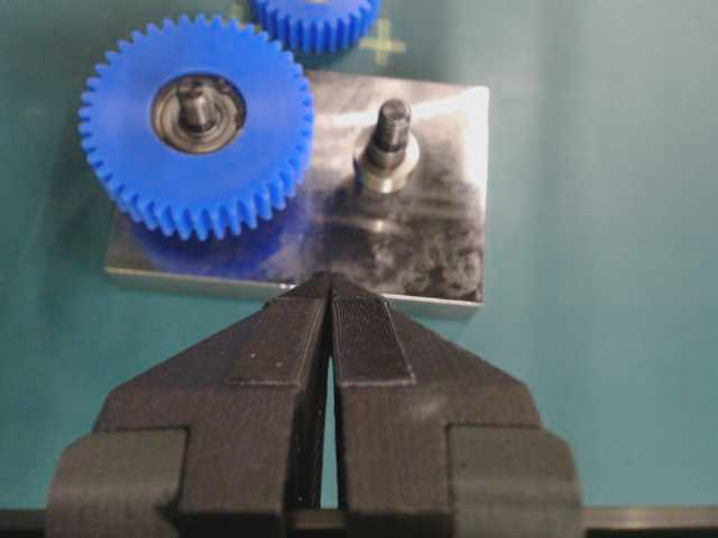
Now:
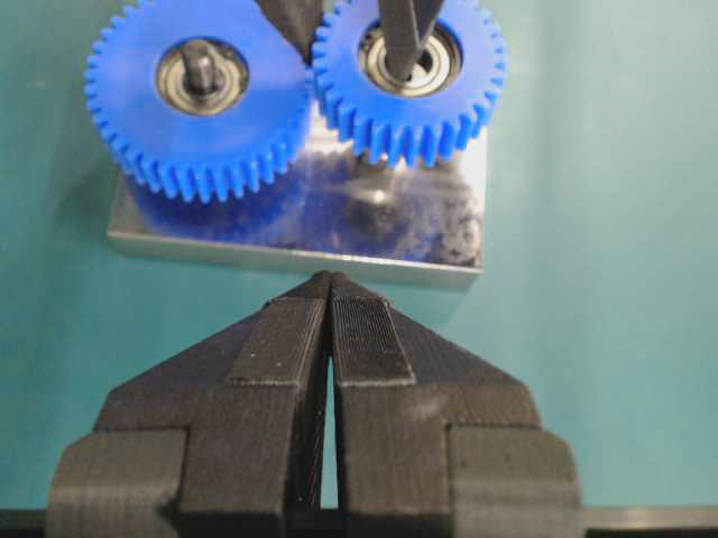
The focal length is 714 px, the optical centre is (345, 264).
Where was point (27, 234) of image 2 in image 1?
[24, 270]
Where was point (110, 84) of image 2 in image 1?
[105, 122]
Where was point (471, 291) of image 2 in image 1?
[472, 323]
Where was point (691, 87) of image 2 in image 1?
[693, 112]
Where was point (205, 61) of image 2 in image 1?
[201, 99]
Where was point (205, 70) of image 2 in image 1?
[201, 107]
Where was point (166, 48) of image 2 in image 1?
[161, 84]
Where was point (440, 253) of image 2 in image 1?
[440, 287]
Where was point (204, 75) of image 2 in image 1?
[200, 112]
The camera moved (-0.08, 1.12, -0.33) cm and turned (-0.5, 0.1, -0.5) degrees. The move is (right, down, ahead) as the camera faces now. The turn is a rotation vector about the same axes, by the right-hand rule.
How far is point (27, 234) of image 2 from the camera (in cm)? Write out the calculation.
Same point in image 1: (24, 270)
Lens distortion: small
Corrected for the turn = (24, 270) rotated by (0.5, -0.1, 0.5) degrees = (22, 261)
Disparity in y = 261 − 234 = 27 px
Pixels from centre = 261 − 264 = -3 px
Depth = (focal length × move down − pixels from centre × move ahead) ÷ disparity = (714 × 1.12 − (-3) × (-0.33)) ÷ 27 = (799.68 − 0.99) ÷ 27 = 798.69 ÷ 27 = 29.6 cm
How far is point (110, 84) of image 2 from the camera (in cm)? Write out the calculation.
Same point in image 1: (105, 122)
Lens distortion: small
Corrected for the turn = (105, 122) rotated by (0.5, -0.1, 0.5) degrees = (104, 113)
Disparity in y = 113 − 84 = 29 px
Pixels from centre = 113 − 264 = -151 px
Depth = (focal length × move down − pixels from centre × move ahead) ÷ disparity = (714 × 1.12 − (-151) × (-0.33)) ÷ 29 = (799.68 − 49.83) ÷ 29 = 749.85 ÷ 29 = 25.9 cm
